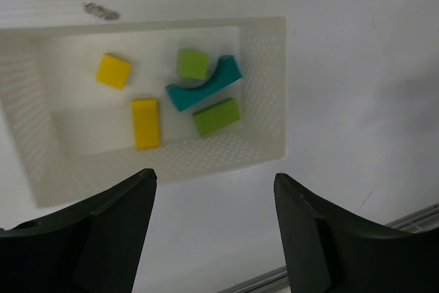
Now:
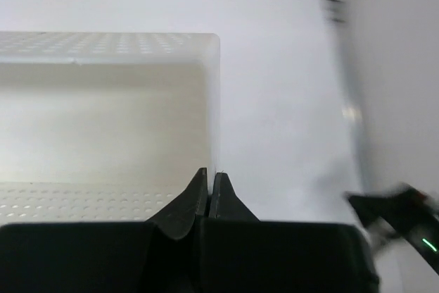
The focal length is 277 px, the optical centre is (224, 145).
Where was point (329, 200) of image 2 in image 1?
[413, 126]
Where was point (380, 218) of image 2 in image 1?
out of view
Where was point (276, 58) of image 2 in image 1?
out of view
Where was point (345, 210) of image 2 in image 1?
[435, 143]
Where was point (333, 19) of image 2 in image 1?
out of view
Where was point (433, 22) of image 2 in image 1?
out of view
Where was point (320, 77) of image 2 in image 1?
out of view
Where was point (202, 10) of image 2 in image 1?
out of view
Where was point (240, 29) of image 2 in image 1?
out of view
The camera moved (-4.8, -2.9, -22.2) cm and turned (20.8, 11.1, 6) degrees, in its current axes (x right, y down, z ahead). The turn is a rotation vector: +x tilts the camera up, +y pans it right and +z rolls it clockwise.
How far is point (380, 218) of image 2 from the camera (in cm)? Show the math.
Same point in image 1: out of view, so can't triangulate
Estimated depth ~ 45.6 cm
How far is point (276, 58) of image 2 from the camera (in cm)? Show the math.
Same point in image 1: out of view, so can't triangulate
Estimated depth ~ 62.8 cm
